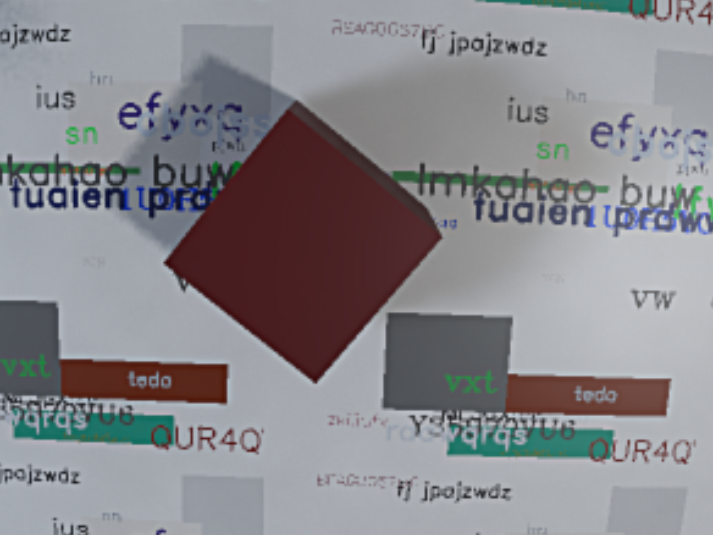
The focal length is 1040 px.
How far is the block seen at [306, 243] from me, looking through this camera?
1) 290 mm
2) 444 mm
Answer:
1
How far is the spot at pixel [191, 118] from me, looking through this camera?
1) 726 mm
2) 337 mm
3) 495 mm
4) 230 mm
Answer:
2
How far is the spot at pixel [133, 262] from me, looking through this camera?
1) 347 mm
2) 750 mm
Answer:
1
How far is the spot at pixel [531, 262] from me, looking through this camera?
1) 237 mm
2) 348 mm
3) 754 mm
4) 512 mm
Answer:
2
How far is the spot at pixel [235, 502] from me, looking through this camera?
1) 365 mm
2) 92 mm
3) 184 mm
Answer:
1
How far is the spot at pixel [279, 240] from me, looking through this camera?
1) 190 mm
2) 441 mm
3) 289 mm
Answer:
3
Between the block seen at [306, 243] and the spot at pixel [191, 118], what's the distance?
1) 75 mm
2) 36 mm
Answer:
1
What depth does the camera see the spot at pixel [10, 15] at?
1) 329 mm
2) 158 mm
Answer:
1
